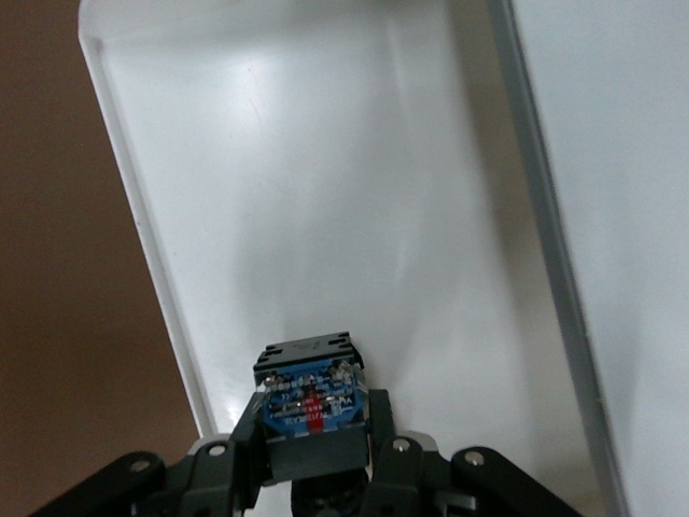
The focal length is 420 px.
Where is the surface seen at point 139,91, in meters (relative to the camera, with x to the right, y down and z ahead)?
(-0.086, -0.070, 0.171)

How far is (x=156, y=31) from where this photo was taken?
0.17 m

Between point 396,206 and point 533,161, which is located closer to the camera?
point 533,161

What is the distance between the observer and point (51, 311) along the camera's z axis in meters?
0.39

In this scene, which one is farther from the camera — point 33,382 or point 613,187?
point 33,382

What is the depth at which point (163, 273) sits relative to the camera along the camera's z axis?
0.18 metres

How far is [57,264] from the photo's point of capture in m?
0.39

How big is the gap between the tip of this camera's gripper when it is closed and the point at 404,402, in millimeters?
44

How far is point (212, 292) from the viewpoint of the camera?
0.18 m

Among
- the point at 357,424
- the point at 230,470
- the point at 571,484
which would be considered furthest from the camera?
the point at 571,484

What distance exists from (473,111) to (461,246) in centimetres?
5.7

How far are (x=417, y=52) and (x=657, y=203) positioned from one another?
0.11 metres

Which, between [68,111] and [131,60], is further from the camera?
[68,111]

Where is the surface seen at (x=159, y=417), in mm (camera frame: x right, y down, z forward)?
(-182, 153, 403)

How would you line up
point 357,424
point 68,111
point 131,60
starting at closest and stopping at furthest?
point 357,424 → point 131,60 → point 68,111

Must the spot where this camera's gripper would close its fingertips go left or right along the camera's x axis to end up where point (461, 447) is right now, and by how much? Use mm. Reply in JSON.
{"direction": "right", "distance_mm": 64}

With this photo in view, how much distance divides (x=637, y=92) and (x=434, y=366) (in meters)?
0.13

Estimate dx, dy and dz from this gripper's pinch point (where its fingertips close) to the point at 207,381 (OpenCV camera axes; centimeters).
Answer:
(-5.1, -0.6, 2.0)

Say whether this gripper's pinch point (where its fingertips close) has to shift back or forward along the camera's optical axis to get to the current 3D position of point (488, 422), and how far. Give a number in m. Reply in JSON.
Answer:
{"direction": "forward", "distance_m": 0.025}

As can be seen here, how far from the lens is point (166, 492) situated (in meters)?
0.10

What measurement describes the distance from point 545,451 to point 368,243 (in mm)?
126

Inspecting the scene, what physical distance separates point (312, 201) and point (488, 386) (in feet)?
0.37

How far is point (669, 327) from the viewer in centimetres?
10.9

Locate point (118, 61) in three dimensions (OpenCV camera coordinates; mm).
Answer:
(-94, -82, 170)

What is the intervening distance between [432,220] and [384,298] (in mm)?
40

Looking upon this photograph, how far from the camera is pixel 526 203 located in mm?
178

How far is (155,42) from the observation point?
0.553 feet
